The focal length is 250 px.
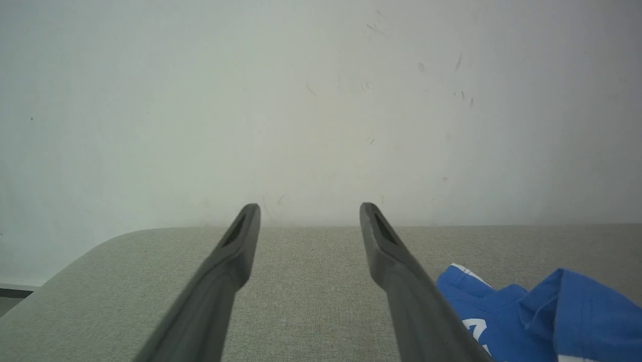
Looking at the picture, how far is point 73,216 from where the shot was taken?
24.40 inches

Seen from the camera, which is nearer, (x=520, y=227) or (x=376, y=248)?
(x=376, y=248)

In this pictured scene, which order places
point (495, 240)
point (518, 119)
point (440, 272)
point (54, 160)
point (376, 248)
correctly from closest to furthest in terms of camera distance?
point (376, 248) → point (440, 272) → point (495, 240) → point (518, 119) → point (54, 160)

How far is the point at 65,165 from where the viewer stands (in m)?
0.561

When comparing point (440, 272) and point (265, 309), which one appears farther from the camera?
point (440, 272)

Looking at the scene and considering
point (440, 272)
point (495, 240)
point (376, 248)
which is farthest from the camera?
point (495, 240)

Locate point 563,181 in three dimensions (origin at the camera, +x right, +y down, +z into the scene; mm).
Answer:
(487, 0, 493)

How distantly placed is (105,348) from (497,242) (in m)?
0.500

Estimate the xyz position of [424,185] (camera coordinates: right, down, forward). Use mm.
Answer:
(210, 9, 519)

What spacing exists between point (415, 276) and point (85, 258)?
0.549 meters

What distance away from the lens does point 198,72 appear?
1.508ft

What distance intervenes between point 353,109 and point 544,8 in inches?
13.50

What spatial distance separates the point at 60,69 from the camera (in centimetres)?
47.1

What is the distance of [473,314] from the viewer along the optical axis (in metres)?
0.235

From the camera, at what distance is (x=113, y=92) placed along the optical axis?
0.486 m

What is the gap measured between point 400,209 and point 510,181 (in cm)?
22.1

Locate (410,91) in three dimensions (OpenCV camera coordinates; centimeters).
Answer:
(15.8, -15.8, 44.5)

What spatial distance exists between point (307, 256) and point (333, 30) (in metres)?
0.366

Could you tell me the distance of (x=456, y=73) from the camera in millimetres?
428

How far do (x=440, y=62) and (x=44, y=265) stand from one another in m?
1.144

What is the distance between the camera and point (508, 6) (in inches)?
14.97

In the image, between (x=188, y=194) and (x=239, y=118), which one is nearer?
(x=239, y=118)

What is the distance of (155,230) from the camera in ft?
1.545
